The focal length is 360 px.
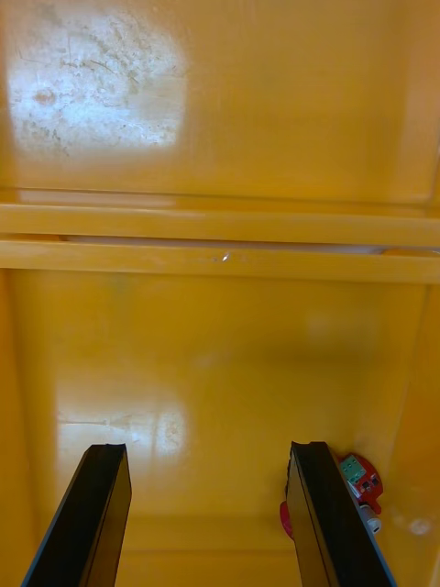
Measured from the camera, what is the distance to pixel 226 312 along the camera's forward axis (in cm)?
25.9

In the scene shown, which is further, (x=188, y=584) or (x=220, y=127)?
(x=188, y=584)

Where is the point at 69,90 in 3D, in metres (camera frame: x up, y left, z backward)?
(0.119, 0.087, -0.218)

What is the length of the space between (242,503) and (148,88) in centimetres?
32.5

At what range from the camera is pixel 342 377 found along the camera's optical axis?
0.28 metres

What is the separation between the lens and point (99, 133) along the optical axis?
22.5cm

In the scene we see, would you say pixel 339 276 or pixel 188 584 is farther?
pixel 188 584

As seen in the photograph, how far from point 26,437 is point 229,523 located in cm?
18.7

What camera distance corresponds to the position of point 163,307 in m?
0.26

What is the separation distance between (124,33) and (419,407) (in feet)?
1.07

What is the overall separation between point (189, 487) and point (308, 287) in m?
0.19

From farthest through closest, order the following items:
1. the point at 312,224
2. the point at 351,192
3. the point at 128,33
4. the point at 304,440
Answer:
the point at 304,440 > the point at 351,192 > the point at 128,33 > the point at 312,224

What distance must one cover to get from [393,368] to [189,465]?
18.0cm

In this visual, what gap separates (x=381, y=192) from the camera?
9.46 inches

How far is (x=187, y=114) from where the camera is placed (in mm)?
224

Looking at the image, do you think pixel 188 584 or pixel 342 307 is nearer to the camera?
pixel 342 307

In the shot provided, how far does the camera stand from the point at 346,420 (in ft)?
0.94

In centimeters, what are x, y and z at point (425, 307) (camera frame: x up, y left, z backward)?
(-1.7, -15.8, -26.3)

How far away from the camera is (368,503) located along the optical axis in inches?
11.94

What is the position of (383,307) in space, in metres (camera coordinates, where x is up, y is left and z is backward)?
(-0.017, -0.126, -0.263)

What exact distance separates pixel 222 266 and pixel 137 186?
90 millimetres

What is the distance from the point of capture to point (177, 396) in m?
0.28

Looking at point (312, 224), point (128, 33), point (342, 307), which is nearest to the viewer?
point (312, 224)
